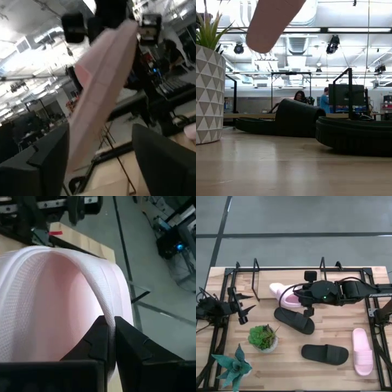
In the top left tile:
Camera distance of the raised slide near (x=99, y=93)? -> 172 mm from the camera.
What is the up/down distance the TCP must travel in the tool frame to align with the raised slide near (x=99, y=93)? -> Looks like 2 mm up.
